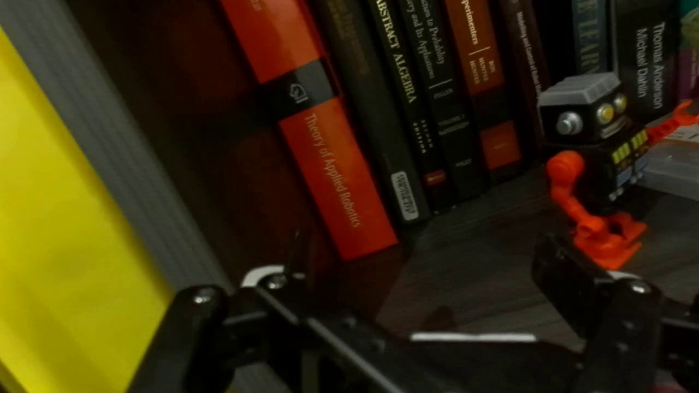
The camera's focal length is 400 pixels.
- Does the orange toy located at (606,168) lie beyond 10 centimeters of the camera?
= yep
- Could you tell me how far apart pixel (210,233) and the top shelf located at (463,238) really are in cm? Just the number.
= 19.4
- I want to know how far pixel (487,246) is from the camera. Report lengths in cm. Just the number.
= 27.8
